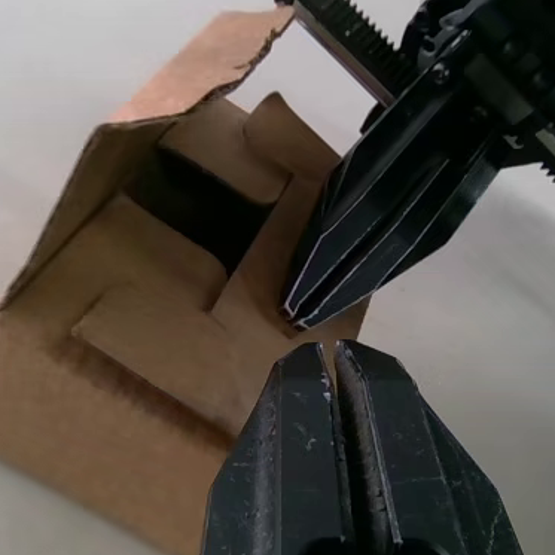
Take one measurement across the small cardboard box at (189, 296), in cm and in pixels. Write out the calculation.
Actual size ≈ 11.3 cm
Edges: (77, 501), (291, 112)
Size in the image = √((291 - 77)² + (501 - 112)²) = 444 px
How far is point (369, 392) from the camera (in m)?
0.073
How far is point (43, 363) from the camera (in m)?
0.111
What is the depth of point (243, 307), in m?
0.127
